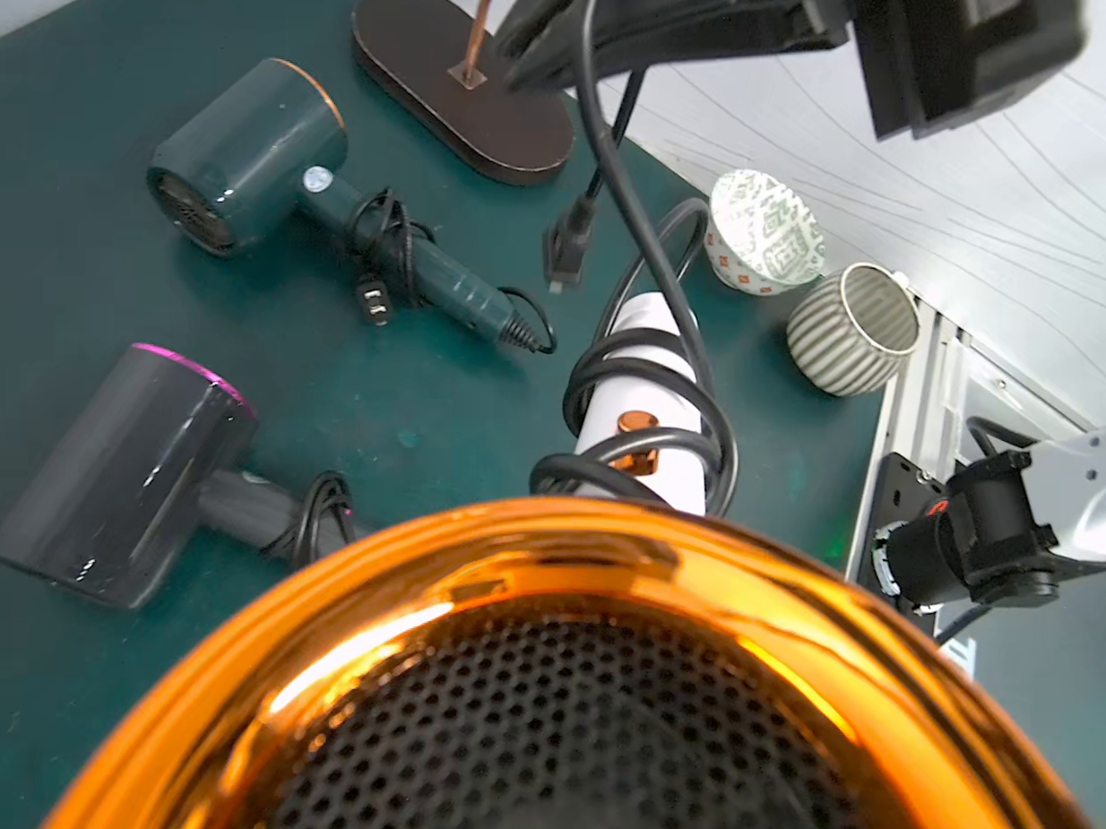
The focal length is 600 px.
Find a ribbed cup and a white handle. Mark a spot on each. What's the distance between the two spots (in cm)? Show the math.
Ribbed cup: at (853, 325), depth: about 48.4 cm
White handle: at (642, 401), depth: about 21.2 cm
Offset across the image: about 22.0 cm
Depth offset = 48.4 - 21.2 = 27.2 cm
Total distance = sqrt(offset across the image^2 + depth offset^2) = sqrt(22.0^2 + 27.2^2) = 35.0 cm
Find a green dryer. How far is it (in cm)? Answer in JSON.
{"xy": [251, 155], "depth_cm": 37.2}
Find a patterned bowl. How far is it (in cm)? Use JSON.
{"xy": [764, 228], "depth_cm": 54.3}
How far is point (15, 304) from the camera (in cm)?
35.7
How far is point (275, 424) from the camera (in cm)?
38.0
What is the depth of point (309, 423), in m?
0.39
